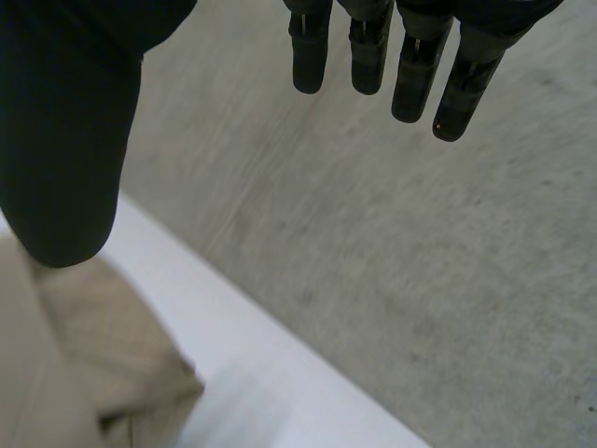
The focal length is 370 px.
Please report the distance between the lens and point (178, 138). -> 71.8 cm, roughly.
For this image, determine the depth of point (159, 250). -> 66.7 cm.
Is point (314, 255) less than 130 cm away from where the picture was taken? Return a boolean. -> True
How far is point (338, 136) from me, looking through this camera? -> Somewhere near 62.5 cm.
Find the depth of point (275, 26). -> It's 64.7 cm away.
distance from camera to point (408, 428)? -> It's roughly 61.7 cm from the lens.
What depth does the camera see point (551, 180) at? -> The depth is 53.4 cm.
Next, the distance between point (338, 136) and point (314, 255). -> Close to 20.8 cm.
